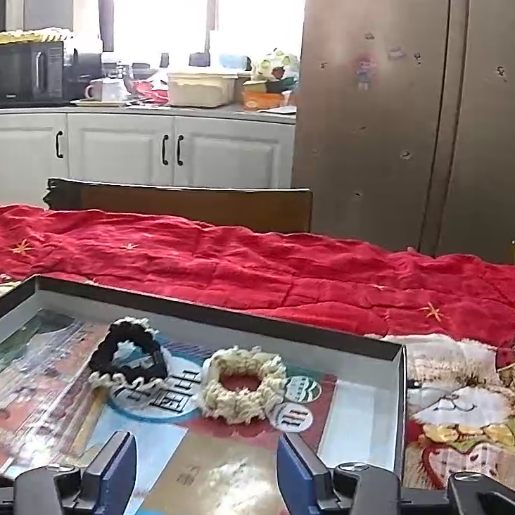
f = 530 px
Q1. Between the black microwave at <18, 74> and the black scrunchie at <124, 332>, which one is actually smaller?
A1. the black scrunchie

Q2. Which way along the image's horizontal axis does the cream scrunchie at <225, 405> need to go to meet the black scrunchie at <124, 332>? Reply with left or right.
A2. left

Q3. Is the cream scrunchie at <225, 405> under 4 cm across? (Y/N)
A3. N

